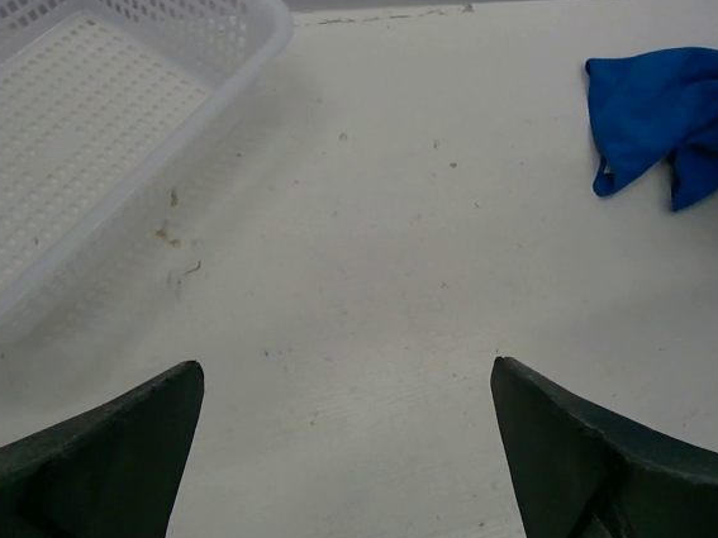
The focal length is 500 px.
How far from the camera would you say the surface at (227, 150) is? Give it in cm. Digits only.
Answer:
44.6
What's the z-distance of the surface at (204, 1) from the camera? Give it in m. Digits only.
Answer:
0.409
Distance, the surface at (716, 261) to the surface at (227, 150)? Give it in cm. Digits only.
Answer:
48.4
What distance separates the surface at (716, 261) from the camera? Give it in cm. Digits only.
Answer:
47.6
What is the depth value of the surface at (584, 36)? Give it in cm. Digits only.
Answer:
57.4
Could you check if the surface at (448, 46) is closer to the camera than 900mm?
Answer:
Yes
